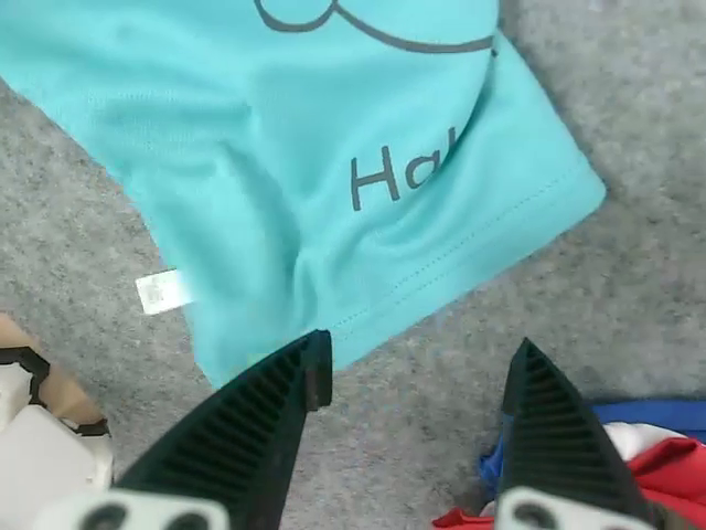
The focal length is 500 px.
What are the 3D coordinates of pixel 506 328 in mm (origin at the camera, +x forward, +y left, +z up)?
(211, -60, -27)

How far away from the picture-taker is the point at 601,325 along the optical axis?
20.7 cm

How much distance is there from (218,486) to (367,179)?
0.403ft

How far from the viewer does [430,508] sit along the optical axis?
0.876 ft

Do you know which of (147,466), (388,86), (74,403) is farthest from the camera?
(74,403)

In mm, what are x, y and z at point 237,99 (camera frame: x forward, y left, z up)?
(175, 44, 58)

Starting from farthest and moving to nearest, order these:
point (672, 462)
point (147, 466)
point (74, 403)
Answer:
point (74, 403)
point (672, 462)
point (147, 466)

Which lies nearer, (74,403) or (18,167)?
(18,167)

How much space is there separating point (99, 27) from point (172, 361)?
13.7cm

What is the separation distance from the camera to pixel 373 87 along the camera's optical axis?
17.0 cm

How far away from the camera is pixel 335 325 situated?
0.21 m

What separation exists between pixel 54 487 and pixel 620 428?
0.24 meters

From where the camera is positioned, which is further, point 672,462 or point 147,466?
point 672,462

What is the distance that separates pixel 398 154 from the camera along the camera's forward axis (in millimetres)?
176

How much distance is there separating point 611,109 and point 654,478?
5.75 inches

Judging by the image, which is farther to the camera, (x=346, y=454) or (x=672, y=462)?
(x=346, y=454)

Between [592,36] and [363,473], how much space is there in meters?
0.22

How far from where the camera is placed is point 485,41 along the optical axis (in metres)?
0.16

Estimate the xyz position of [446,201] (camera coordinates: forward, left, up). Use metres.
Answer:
(0.183, -0.030, 0.024)

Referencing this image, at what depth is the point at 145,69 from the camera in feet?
0.56

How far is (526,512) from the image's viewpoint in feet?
0.24

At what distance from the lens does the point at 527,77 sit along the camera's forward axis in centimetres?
16.5

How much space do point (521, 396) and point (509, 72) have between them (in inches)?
4.39
